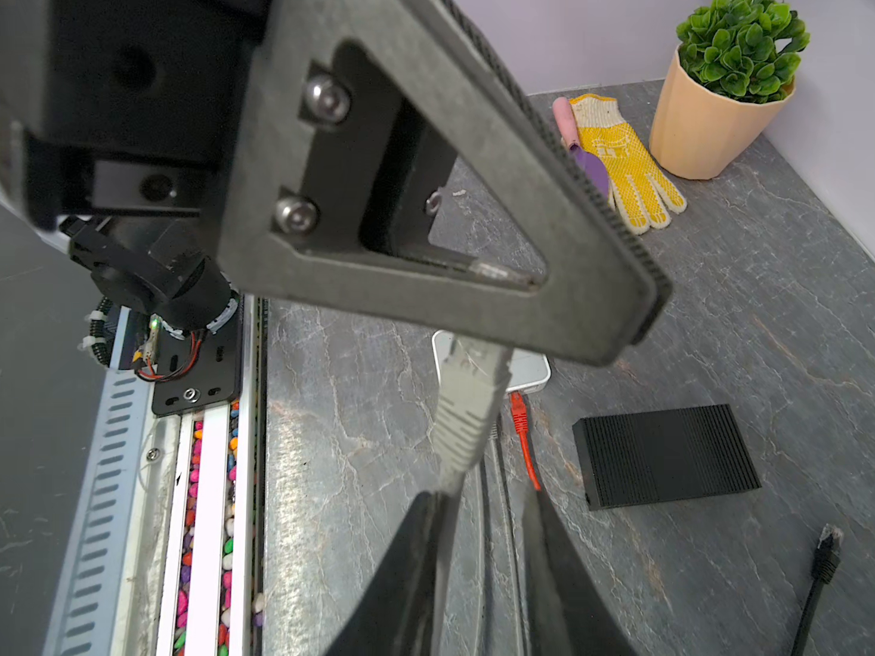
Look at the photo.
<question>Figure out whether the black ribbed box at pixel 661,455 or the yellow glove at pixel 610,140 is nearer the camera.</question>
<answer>Closer: the black ribbed box</answer>
